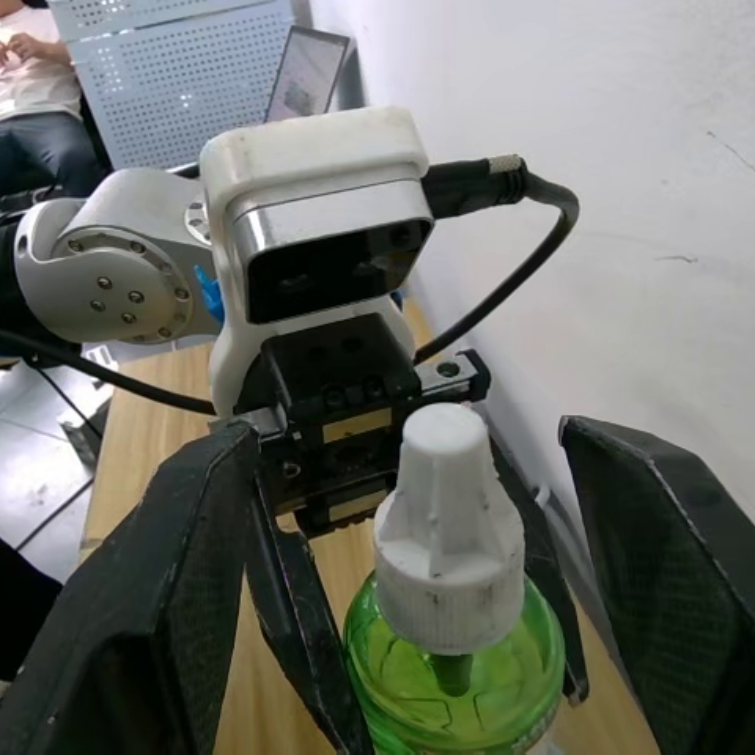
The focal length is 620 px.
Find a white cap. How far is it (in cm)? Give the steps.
Position in the image: (449, 530)
Endpoints: (444, 404), (452, 654)
Size in the image = √((452 - 444)² + (654 - 404)²) = 250 px
Physical size ≈ 4.1 cm
Depth = focal length · physical size / size in the image = 620 · 4.1 / 250 = 10.2 cm
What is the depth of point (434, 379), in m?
0.160
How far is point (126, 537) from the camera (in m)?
0.069
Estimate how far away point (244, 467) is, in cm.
9.5
